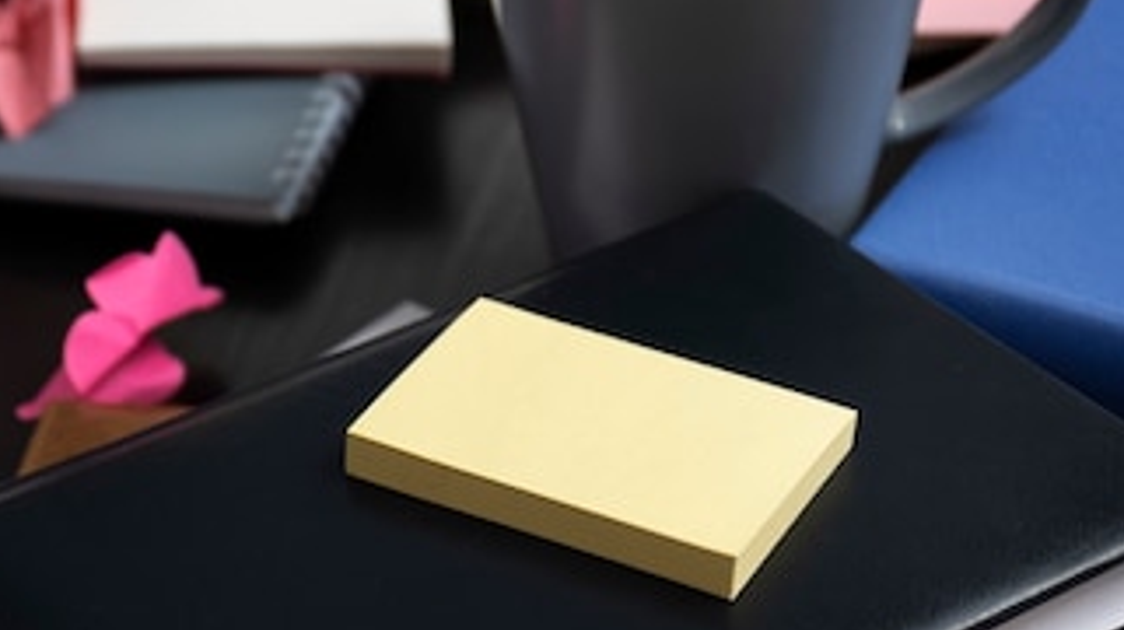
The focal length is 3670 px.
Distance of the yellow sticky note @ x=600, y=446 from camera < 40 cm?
No.
